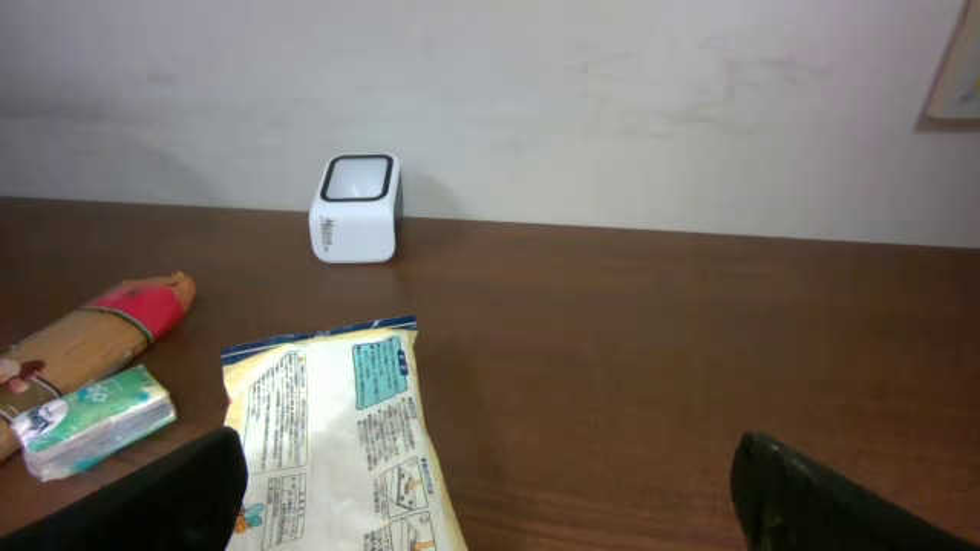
Of the snack bag @ (345, 492) and the packet @ (69, 430), the fingers are closer to the snack bag.
